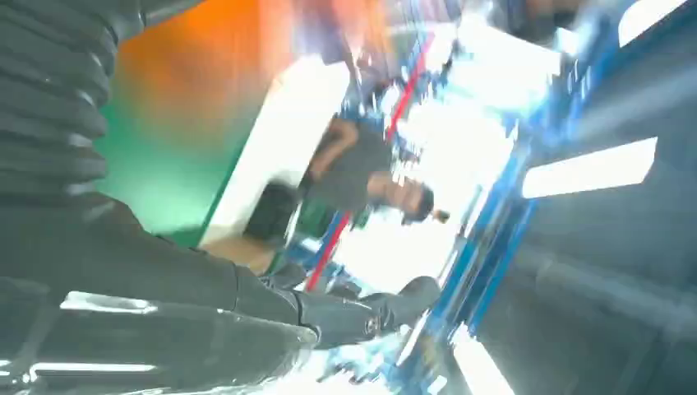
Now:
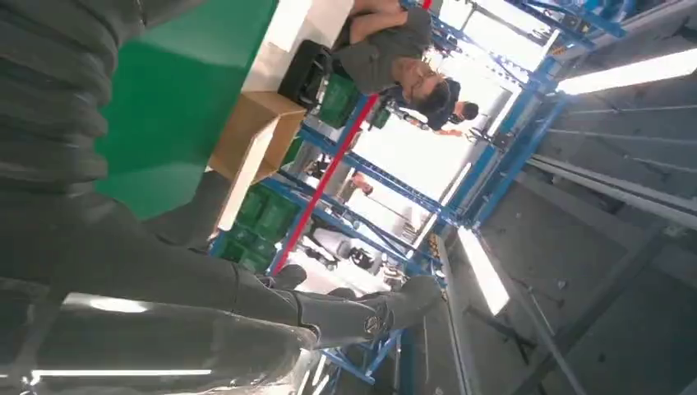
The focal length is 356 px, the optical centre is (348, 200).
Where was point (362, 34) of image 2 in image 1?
[332, 159]
